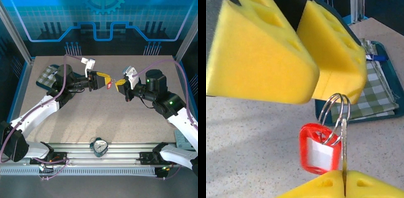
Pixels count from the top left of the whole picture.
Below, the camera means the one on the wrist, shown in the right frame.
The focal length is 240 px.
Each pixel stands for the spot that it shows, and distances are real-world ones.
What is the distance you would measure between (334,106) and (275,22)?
1.598ft

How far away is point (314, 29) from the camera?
0.429 ft

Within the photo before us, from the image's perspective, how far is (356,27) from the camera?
83.2 cm

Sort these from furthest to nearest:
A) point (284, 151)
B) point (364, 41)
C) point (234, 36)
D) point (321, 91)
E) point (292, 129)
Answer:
point (364, 41)
point (292, 129)
point (284, 151)
point (321, 91)
point (234, 36)

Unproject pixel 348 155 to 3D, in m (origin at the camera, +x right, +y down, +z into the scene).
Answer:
(0.090, 0.117, 0.494)

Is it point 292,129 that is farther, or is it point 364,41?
point 364,41

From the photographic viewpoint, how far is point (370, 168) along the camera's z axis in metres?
0.467

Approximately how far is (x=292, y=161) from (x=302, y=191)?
44.4 centimetres

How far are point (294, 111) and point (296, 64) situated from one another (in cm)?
52.2

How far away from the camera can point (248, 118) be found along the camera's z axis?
2.003 feet

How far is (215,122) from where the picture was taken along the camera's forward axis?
24.42 inches

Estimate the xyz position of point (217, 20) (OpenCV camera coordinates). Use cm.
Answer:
(-2.8, -2.6, 8.3)

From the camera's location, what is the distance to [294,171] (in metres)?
0.492

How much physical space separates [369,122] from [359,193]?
19.24 inches

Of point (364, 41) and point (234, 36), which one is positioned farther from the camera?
point (364, 41)

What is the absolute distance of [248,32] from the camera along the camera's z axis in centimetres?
8.2

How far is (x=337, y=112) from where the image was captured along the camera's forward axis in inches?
21.97

